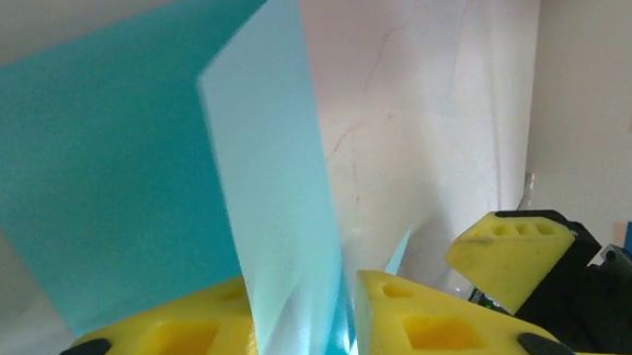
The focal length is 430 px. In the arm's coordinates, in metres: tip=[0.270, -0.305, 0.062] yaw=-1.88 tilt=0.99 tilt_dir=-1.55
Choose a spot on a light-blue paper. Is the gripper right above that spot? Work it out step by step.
Light-blue paper: at (144, 159)
Going straight down, the gripper lands at: (179, 243)
Error right in the image ≈ -0.009 m
Error up in the image ≈ 0.025 m
Image right, in the arm's axes = (cos(yaw), sin(yaw)) = (cos(-1.88), sin(-1.88)) = (-0.304, -0.953)
Image up, in the arm's axes = (-sin(yaw), cos(yaw)) = (0.953, -0.304)
Move = error right × image right + error up × image up = -0.009 × (-0.304, -0.953) + 0.025 × (0.953, -0.304) = (0.027, 0.001) m
Goal = tip + move = (0.270, -0.305) + (0.027, 0.001) = (0.297, -0.304) m
Distance to move = √(0.027² + 0.001²) = 0.027 m
Lined up (within 0.02 m)? 0.027 ≥ 0.02, so no
